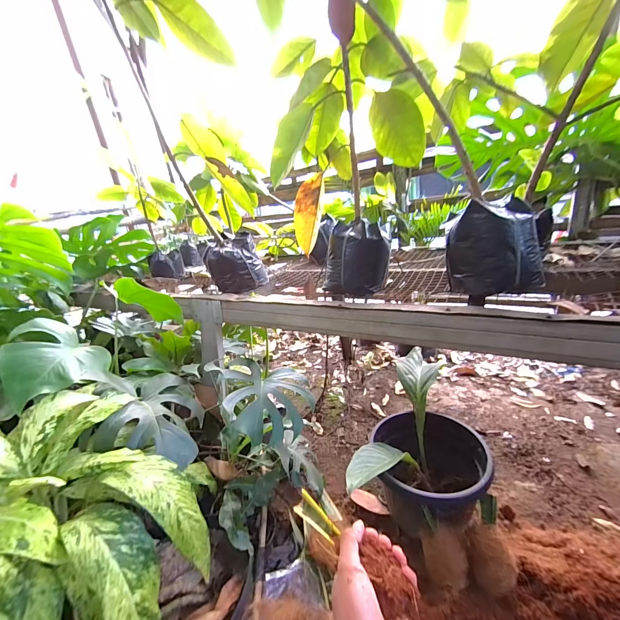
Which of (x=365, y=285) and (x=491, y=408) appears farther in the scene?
(x=491, y=408)

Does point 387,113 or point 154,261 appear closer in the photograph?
point 387,113

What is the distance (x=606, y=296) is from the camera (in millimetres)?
625

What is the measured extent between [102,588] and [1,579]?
12.9cm

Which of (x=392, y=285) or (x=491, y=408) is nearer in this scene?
(x=392, y=285)

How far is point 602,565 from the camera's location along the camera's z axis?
0.740 m

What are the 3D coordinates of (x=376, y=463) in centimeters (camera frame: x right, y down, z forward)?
(18.5, 42.5, 83.4)

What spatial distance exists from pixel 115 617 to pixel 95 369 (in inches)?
18.56

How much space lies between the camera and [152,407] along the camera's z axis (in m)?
0.705

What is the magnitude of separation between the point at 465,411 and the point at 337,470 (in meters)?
0.660

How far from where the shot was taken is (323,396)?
150.9 centimetres

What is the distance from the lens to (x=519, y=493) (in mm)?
987

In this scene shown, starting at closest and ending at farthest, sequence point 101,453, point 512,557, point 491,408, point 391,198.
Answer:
point 101,453 < point 512,557 < point 491,408 < point 391,198

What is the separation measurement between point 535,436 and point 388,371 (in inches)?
28.69

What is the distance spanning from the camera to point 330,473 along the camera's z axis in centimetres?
114.2

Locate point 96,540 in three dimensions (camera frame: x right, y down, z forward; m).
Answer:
(-0.349, 0.377, 0.491)

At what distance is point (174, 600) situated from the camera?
64.6cm

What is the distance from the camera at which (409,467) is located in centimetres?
99.7

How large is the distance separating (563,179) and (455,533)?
154.1cm

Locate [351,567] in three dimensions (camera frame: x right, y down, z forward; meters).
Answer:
(0.044, 0.274, 0.320)

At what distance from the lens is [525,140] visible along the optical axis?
1.226 m

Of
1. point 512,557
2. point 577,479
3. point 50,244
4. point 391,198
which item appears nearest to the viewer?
point 512,557

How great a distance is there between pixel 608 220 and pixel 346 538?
74.92 inches
